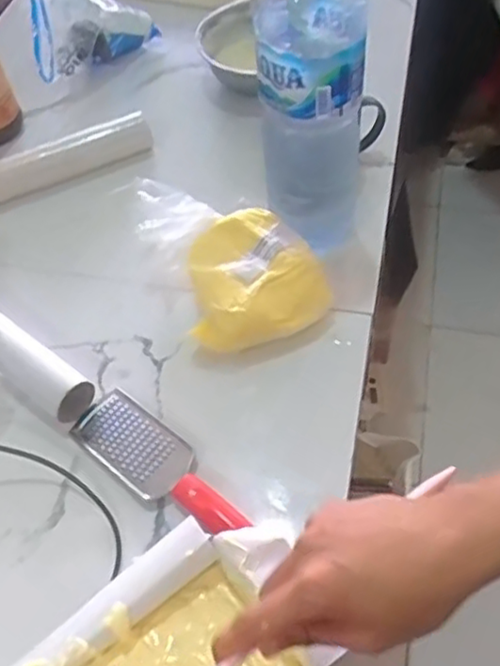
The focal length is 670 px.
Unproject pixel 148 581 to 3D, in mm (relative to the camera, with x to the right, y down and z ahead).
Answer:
(-63, 155, 428)

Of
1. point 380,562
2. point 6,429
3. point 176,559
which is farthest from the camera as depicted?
point 6,429

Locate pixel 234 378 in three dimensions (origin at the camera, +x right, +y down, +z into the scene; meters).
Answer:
(-0.013, 0.040, 0.602)

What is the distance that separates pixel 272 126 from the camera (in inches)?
21.98

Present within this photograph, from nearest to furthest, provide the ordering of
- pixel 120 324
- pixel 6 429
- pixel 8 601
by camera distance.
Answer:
1. pixel 8 601
2. pixel 6 429
3. pixel 120 324

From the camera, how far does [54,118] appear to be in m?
0.833

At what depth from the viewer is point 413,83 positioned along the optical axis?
158.1cm

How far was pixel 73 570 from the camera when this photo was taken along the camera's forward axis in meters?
0.509

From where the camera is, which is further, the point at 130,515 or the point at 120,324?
the point at 120,324

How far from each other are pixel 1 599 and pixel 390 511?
325 millimetres

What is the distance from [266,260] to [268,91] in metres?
0.144

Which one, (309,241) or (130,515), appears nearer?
(130,515)

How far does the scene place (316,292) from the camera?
597mm

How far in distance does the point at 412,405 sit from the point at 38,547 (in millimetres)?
1031

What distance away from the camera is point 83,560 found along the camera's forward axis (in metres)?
0.513

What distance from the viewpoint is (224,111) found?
822mm

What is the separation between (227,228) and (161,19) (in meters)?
0.575

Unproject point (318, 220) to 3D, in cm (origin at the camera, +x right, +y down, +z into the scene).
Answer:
(6.4, -10.5, 62.3)

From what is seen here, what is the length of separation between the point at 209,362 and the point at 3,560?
0.225 metres

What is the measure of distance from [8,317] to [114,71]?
0.443m

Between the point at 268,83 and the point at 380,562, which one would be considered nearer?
the point at 380,562

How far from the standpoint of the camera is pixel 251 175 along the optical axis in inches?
34.74

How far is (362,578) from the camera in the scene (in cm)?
31.1
